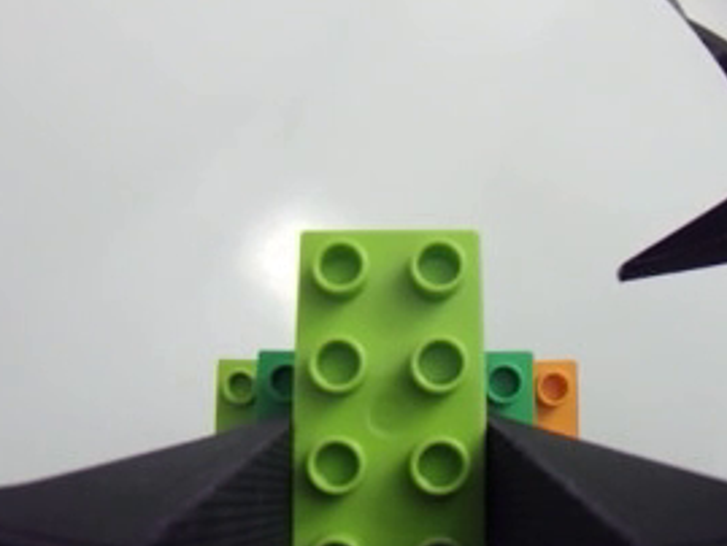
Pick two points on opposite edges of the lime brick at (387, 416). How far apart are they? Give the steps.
Real span ≈ 3.0 cm
Edge pixels: (293, 416), (485, 416)
Span in pixels = 485 − 293 = 192 px
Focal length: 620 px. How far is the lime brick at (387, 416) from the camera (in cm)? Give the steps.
Distance from the camera = focal length × real span ÷ span in pixels = 620 × 3.0 ÷ 192 = 9.7 cm
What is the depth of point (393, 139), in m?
0.40
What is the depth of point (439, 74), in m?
0.45
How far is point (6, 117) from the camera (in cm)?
28.9
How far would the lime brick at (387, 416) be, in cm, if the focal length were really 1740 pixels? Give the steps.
Distance from the camera = focal length × real span ÷ span in pixels = 1740 × 3.0 ÷ 192 = 27.2 cm
